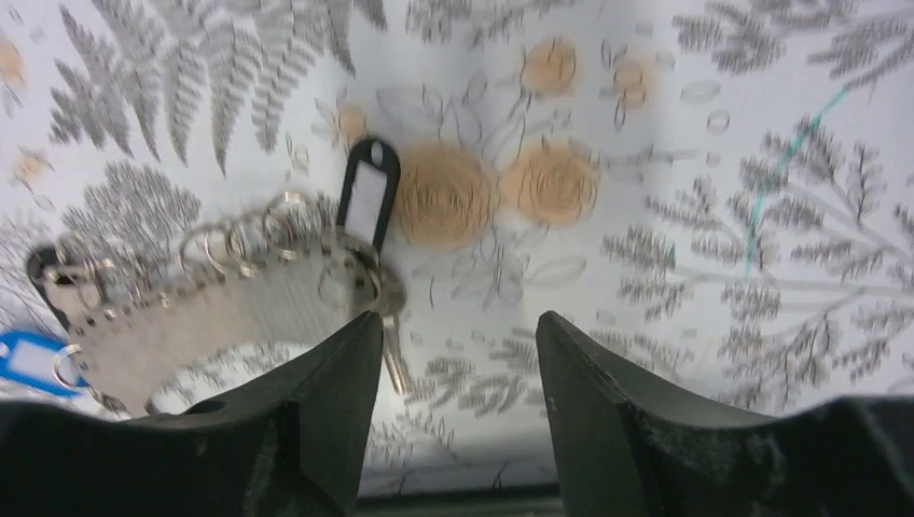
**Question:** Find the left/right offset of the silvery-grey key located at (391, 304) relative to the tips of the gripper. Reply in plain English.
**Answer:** 1.0 inches left to line up with the silvery-grey key located at (391, 304).

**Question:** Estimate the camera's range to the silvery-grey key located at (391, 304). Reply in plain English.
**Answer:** Approximately 7.2 inches.

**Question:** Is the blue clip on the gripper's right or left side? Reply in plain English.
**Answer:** Going by the photo, left.

